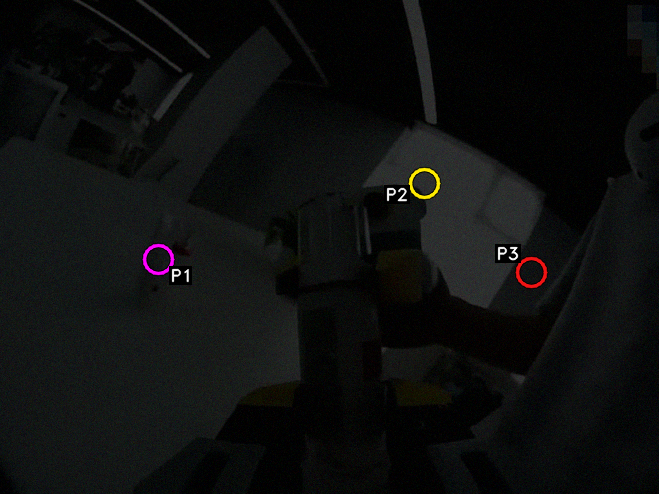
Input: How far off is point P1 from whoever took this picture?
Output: The depth is 38.5 centimeters.
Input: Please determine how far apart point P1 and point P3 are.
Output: Around 271.2 centimeters.
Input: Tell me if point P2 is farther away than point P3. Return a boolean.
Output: True
